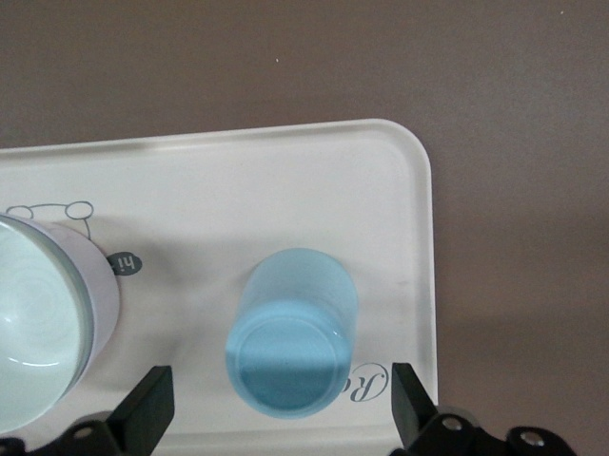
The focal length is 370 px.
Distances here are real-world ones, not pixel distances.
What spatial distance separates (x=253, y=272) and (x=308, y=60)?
0.14 m

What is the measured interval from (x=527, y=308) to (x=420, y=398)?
6.21 inches

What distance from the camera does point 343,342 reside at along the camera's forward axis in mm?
157

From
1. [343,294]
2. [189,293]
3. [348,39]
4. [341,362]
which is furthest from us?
[189,293]

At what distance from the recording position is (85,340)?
0.19m

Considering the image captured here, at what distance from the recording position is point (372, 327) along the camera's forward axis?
0.24 m

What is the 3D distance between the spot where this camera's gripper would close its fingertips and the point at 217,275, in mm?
96

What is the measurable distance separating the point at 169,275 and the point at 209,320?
4.0 centimetres

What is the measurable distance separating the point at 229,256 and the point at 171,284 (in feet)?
0.14

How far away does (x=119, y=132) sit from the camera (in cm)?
23.4

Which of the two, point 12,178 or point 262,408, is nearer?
point 262,408

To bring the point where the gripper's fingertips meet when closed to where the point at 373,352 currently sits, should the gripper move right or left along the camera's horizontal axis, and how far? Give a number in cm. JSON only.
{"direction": "right", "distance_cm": 5.4}

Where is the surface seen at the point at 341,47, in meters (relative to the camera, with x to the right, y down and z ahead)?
(0.020, -0.112, 0.223)

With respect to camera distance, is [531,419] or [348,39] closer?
[348,39]

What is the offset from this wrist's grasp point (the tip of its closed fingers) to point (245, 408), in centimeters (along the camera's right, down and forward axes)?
(-3.2, 5.8, 8.5)

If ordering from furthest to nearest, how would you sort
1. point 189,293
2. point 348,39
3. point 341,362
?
point 189,293 → point 348,39 → point 341,362

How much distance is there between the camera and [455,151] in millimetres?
228

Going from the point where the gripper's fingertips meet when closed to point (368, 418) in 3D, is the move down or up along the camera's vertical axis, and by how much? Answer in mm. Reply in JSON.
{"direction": "down", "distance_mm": 64}

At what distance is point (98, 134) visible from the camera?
0.769ft

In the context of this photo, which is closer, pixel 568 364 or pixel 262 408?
pixel 262 408

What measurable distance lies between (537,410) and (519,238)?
0.12 meters

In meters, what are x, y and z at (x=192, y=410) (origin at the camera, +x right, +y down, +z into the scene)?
(-0.079, 0.123, 0.251)

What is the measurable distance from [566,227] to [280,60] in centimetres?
20.7

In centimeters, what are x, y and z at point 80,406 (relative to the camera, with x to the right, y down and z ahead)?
(-15.6, 12.0, 25.2)

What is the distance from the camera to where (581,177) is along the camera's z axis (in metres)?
0.23

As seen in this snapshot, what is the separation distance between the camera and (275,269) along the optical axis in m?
0.21

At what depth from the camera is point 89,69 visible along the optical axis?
230 millimetres
